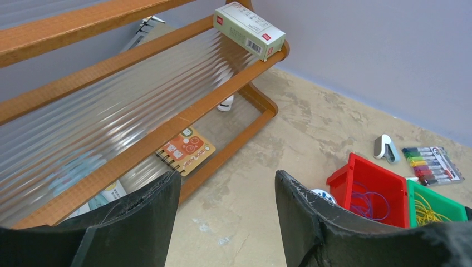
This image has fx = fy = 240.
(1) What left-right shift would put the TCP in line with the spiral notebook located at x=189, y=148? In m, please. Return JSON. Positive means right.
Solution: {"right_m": -0.080}
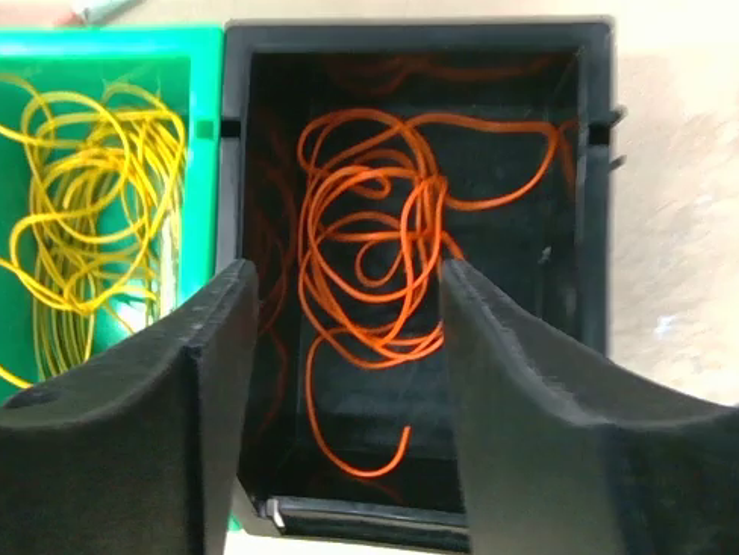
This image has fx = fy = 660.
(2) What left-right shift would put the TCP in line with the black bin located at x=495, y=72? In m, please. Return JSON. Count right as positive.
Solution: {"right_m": 0.049}
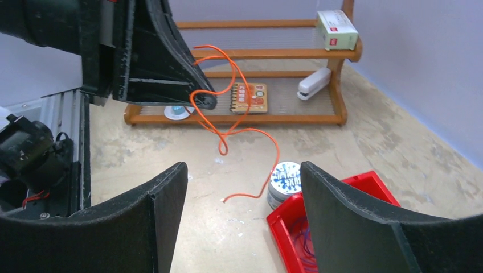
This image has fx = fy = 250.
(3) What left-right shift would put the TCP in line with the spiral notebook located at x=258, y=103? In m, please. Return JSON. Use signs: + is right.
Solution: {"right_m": 0.031}
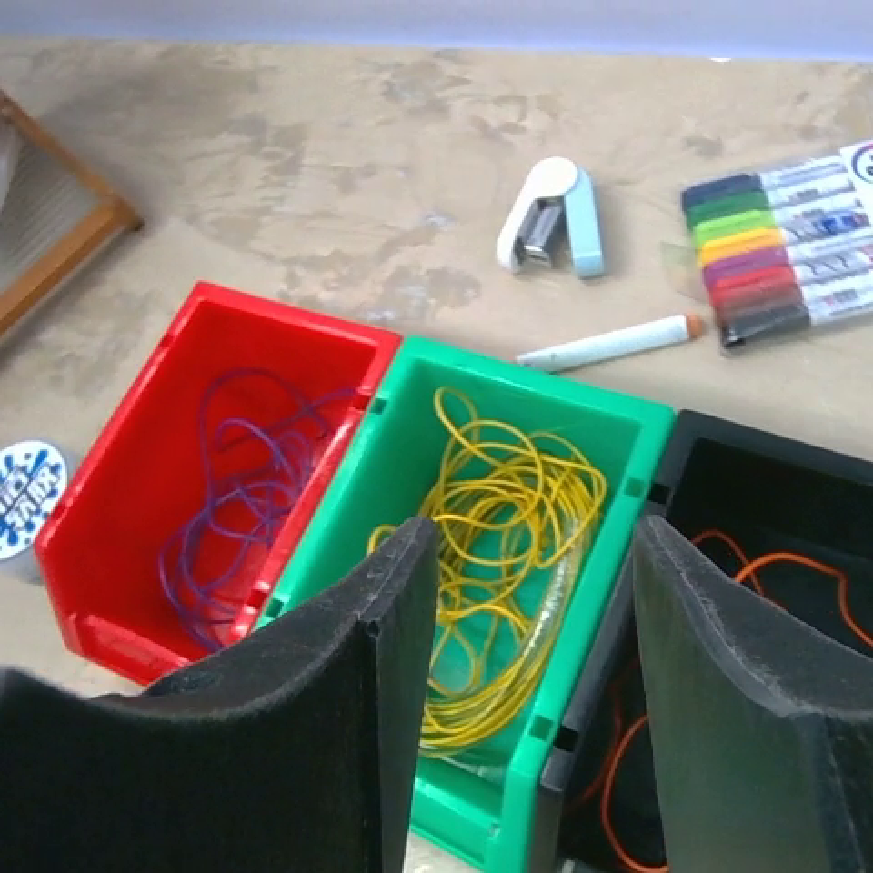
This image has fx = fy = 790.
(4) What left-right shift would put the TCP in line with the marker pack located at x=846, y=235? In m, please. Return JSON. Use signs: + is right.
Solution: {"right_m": 0.151}
